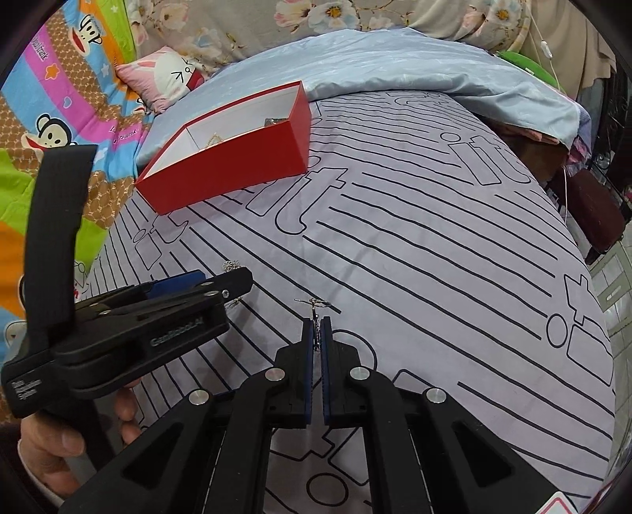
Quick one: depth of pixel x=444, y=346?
13.3 cm
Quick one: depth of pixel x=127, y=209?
35.7 cm
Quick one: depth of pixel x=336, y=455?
11.3 cm
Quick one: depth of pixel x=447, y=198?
19.1 cm
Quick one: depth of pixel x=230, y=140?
21.3 cm
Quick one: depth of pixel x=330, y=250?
19.3 cm
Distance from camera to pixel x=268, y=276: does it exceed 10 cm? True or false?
true
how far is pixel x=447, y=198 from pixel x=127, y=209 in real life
51.2 cm
